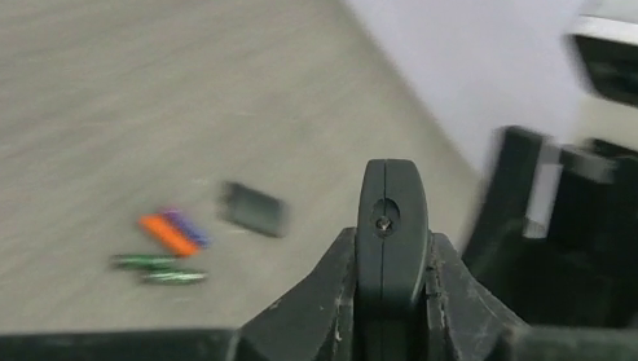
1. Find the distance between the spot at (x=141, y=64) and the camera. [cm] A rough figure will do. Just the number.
50
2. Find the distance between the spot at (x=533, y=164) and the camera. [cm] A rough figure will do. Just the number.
23
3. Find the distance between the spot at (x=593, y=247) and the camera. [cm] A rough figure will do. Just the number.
22
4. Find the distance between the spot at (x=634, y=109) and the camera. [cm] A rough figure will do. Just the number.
21
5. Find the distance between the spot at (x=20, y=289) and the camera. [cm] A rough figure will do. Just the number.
37
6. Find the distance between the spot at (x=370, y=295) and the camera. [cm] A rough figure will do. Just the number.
10
